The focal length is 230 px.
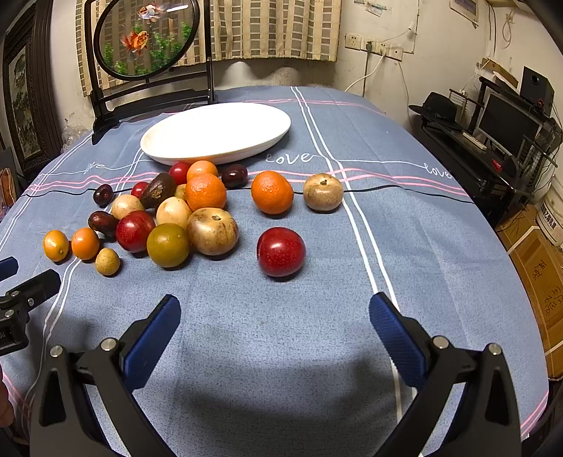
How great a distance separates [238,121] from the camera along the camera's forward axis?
39.6 cm

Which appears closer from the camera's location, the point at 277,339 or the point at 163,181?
the point at 277,339

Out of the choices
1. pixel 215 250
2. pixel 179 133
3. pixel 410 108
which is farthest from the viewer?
pixel 410 108

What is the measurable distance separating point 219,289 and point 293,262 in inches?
2.40

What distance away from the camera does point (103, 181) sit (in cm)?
27.5

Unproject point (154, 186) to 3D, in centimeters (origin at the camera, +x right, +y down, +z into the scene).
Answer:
(-13.0, -4.4, 20.3)

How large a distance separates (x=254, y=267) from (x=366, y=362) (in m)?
0.115

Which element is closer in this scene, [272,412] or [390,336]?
[390,336]

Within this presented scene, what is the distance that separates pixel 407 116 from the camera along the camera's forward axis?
1084mm

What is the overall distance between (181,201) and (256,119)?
0.883 ft

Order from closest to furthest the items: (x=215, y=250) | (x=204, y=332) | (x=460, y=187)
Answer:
(x=204, y=332) < (x=215, y=250) < (x=460, y=187)

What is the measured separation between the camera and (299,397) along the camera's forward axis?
0.112 m

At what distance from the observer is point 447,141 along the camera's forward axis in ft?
2.657

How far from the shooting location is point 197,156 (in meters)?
0.247

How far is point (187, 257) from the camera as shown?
186 millimetres

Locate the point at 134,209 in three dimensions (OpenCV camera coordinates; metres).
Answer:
(-0.152, -0.020, 0.197)

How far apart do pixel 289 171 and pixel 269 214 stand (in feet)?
0.279

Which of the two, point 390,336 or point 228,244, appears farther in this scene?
point 228,244

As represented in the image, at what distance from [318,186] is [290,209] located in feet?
0.126

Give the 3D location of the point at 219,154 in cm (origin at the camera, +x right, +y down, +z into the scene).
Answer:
(-7.4, -8.9, 25.3)

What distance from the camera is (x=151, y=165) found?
0.295 metres

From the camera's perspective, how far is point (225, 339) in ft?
0.450

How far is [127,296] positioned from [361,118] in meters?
0.496
